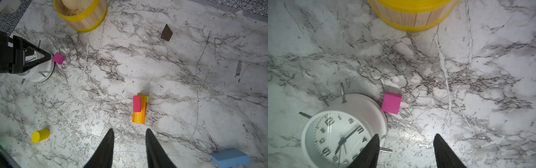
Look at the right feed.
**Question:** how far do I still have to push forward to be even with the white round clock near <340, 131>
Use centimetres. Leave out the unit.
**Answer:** 3.4

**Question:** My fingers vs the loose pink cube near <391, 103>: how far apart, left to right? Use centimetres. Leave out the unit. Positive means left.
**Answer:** 2.2

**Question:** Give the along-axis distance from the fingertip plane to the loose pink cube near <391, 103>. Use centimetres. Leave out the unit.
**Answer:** 6.9

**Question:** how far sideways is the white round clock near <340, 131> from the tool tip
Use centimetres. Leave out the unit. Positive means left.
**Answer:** 9.4

